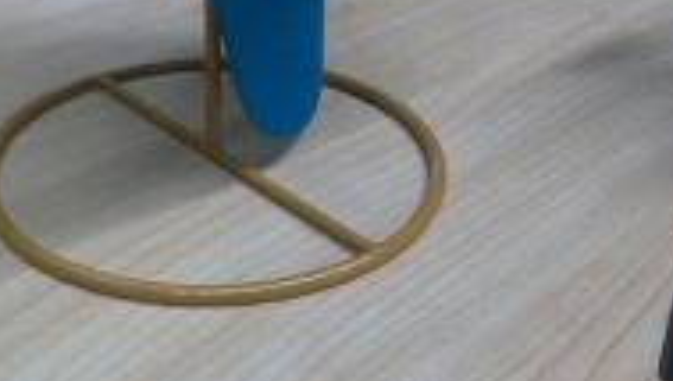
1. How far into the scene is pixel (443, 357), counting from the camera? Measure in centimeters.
19.9
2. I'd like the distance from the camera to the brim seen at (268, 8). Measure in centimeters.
23.8
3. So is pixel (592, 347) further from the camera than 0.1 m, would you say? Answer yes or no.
Yes
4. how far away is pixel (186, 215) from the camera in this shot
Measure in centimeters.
24.2
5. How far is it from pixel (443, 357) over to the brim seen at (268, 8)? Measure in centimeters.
11.5
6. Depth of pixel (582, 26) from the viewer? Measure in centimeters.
40.8
